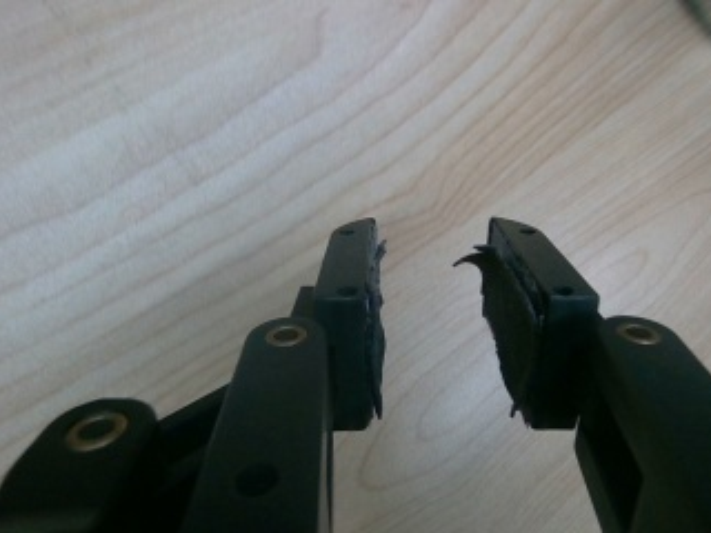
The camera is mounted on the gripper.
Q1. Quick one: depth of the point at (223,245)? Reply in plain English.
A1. Maybe 14.6 cm.

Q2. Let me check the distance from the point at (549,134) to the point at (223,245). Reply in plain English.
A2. approx 11.8 cm

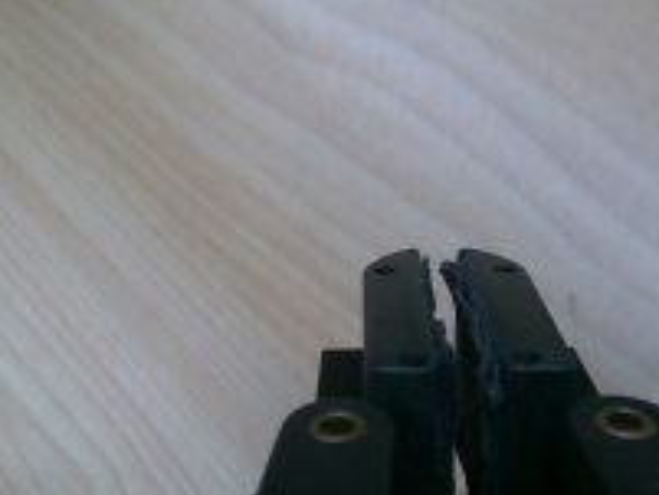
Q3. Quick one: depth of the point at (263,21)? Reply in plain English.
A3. Maybe 18.7 cm.

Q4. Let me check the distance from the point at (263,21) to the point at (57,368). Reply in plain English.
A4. approx 10.0 cm

